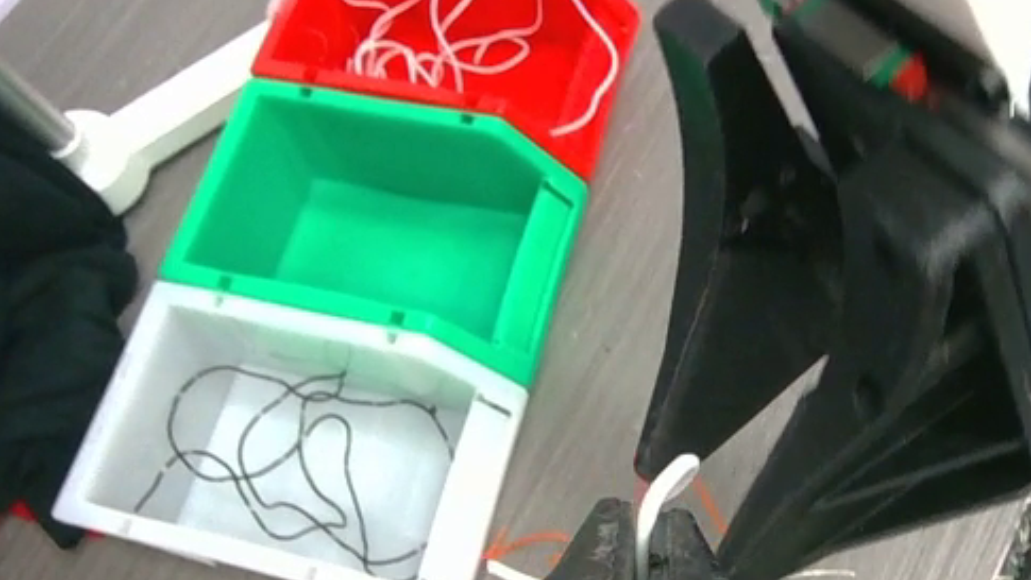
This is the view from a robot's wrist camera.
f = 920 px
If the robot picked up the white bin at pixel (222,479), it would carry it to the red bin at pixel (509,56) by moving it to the right in the frame.
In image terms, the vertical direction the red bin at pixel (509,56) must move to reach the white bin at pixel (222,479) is down.
